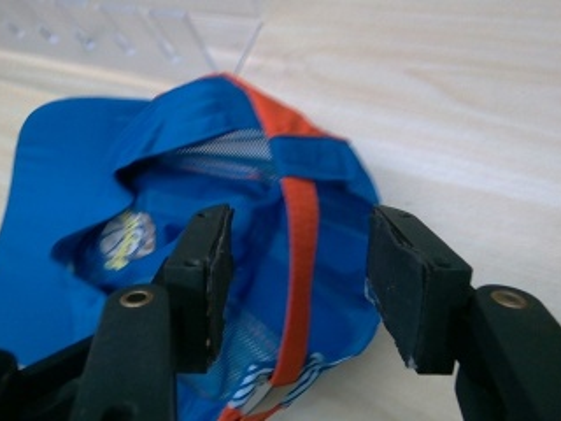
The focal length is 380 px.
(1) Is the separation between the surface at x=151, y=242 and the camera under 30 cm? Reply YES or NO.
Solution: YES.
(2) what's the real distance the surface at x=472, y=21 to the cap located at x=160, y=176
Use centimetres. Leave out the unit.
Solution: 22.2
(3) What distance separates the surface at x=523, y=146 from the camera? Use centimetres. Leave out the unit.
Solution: 21.2
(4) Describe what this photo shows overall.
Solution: A blue cap with orange trim lies crumpled on a pale, wood-grained surface, with the two black jaws of a gripper in front of it. Part of a clear plastic object with slots is visible at the top left.
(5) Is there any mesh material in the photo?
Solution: Yes, parts of the fabric item are made of mesh.
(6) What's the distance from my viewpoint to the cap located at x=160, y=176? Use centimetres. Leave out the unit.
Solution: 23.7
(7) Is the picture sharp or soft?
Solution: The picture is rather soft, with fine details slightly blurred.
